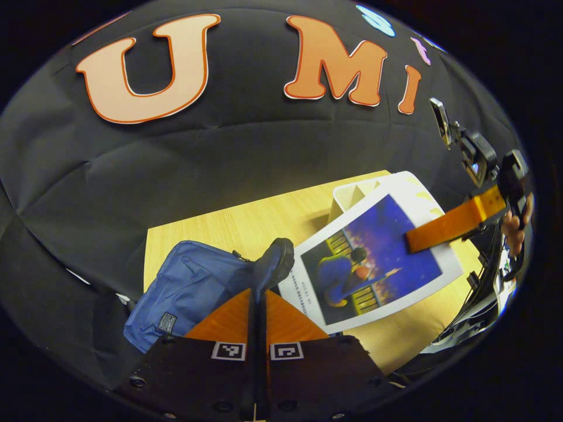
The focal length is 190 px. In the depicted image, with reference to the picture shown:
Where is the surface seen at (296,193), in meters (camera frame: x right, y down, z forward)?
(0.057, -0.076, 0.699)

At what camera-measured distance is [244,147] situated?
465mm

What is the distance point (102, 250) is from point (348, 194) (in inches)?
30.46

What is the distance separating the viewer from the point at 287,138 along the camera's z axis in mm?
490

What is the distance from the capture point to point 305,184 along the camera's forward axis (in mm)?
700

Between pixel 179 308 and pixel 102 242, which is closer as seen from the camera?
pixel 179 308

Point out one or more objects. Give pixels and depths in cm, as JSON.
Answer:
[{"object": "blue schoolbag", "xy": [188, 286], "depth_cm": 30.8}]

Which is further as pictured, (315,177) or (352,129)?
(315,177)

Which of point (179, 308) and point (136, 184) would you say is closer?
point (179, 308)

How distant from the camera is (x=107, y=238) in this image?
1.312ft

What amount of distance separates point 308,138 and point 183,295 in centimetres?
55.6

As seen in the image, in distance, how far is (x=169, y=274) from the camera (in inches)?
12.37

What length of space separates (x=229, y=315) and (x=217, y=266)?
285 millimetres

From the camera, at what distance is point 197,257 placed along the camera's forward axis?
0.354 m

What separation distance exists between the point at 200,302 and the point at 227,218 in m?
0.351

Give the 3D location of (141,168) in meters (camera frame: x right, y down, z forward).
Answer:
(-0.354, -0.130, 0.372)

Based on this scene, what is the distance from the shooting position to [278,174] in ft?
1.966

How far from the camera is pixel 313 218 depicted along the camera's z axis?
60.7cm
